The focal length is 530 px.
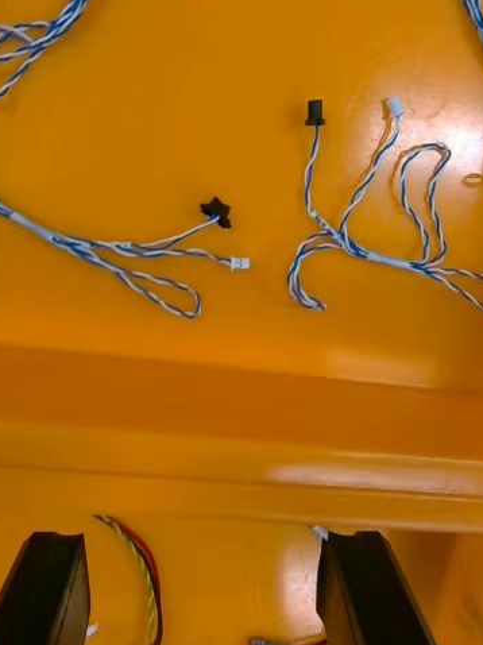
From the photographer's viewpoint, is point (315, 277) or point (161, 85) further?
point (315, 277)

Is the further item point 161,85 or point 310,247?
point 310,247

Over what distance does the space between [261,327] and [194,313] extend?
3.1cm

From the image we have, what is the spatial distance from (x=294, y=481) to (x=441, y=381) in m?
0.114

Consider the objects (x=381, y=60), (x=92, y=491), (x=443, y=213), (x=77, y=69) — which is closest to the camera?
(x=92, y=491)

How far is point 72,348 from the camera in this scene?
229mm

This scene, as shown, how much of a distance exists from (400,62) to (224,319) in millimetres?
134

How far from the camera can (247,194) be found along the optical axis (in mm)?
227

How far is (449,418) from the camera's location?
0.240 meters

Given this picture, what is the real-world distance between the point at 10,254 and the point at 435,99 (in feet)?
0.637

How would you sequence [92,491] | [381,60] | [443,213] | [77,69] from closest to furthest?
[92,491], [77,69], [381,60], [443,213]

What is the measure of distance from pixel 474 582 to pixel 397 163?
0.215 meters

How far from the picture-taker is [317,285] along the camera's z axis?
0.798ft

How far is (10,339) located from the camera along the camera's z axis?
0.222 metres

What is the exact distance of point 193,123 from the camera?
0.215 m

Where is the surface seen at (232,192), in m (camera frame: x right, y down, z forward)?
(-0.004, -0.056, 0.225)

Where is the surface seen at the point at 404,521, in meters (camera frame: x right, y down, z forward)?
(0.060, 0.073, 0.205)

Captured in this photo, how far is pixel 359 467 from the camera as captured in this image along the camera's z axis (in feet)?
0.644

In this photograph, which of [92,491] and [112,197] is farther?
[112,197]

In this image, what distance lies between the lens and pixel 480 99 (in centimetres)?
23.6

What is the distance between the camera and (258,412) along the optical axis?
0.209 meters

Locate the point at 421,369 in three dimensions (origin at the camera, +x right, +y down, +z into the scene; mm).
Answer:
(87, 22, 265)

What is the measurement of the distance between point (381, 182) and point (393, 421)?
103 mm
